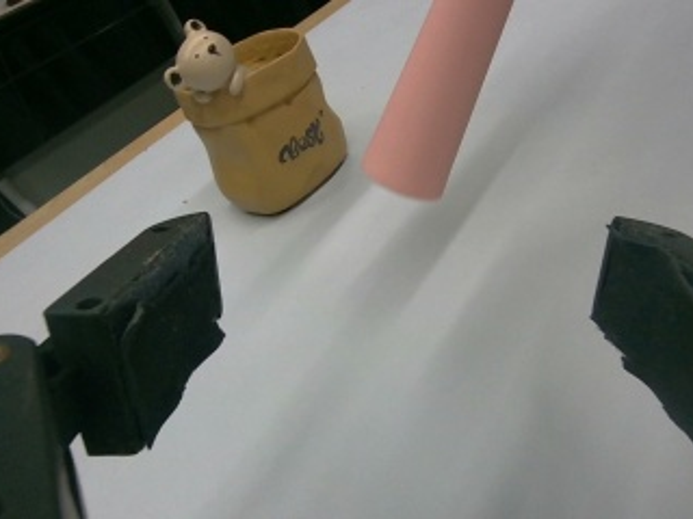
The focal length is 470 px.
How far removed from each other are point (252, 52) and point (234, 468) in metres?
0.232

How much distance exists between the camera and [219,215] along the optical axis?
1.001ft

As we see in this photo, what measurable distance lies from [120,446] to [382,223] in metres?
0.183

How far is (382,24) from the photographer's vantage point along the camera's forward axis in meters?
0.465

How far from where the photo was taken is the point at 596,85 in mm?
269

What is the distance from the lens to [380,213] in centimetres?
25.1

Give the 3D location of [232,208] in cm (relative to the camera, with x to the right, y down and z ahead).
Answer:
(-7.2, -3.2, 30.5)

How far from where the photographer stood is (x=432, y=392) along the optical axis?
0.549 feet

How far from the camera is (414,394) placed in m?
0.169

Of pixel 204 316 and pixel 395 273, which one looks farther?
pixel 395 273

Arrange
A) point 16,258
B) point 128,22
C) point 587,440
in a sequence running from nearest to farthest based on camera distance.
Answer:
1. point 587,440
2. point 16,258
3. point 128,22

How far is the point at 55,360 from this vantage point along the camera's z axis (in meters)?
0.072

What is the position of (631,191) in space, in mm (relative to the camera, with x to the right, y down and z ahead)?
(127, -31, 202)

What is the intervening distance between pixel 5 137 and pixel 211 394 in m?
1.606

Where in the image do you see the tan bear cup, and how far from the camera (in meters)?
(263, 120), 0.245 meters

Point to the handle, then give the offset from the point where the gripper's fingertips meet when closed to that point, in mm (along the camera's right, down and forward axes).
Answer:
(436, 98), offset (13, -56, 45)

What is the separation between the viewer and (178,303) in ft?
0.282

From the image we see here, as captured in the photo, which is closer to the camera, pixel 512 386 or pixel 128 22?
pixel 512 386

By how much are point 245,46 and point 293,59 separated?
0.057 m
